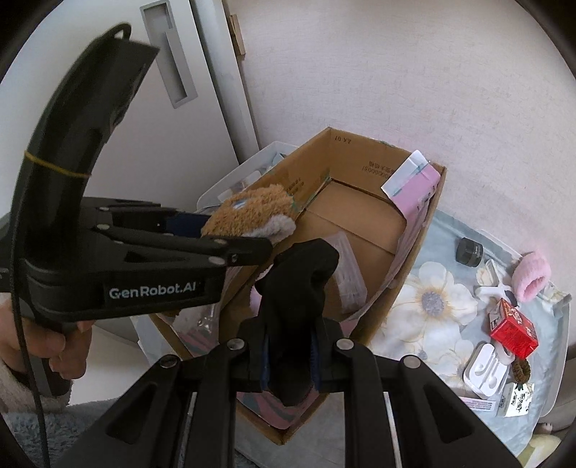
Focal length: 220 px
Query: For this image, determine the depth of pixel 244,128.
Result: 36.7 cm
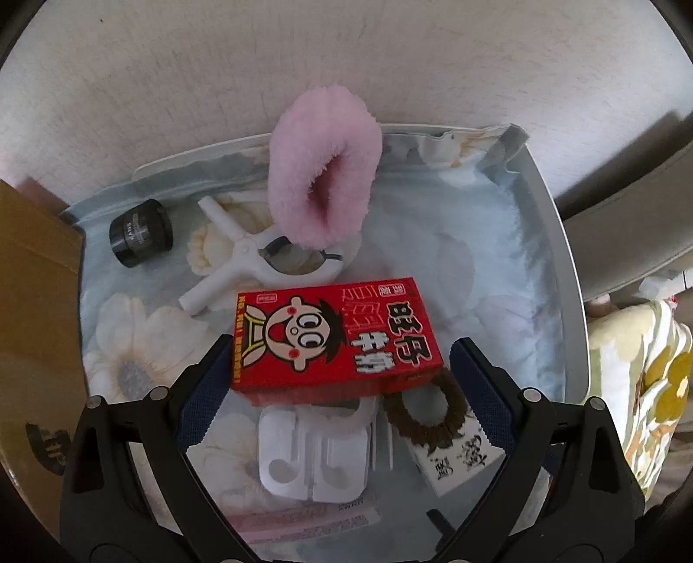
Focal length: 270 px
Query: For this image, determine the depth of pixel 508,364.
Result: 13.2 cm
